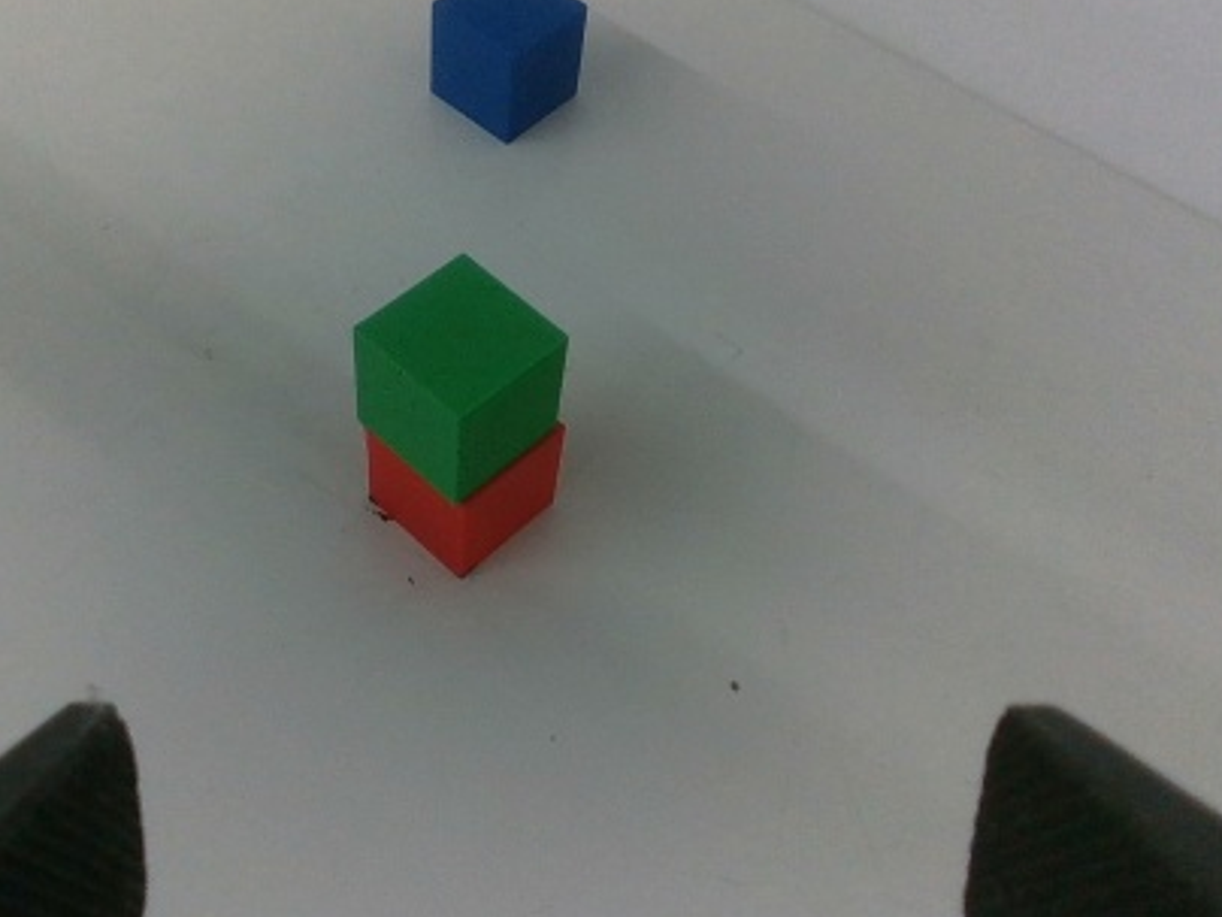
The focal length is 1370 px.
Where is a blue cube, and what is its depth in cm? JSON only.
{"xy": [509, 43], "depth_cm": 57.8}
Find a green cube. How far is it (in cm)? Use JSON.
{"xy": [458, 367], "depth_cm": 42.7}
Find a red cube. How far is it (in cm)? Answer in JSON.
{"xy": [476, 528], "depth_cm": 48.2}
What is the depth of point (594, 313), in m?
0.57
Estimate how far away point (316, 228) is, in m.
0.58
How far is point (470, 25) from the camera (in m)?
0.58
